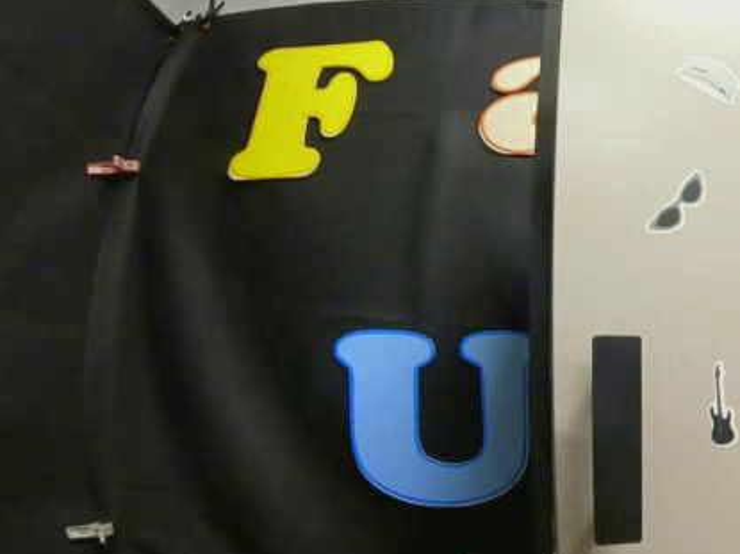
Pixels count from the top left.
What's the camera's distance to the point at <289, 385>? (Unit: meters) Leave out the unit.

0.95

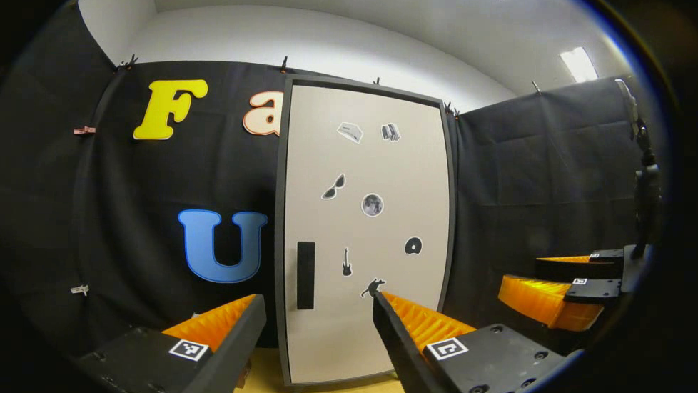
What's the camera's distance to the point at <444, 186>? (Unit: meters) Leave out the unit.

0.50

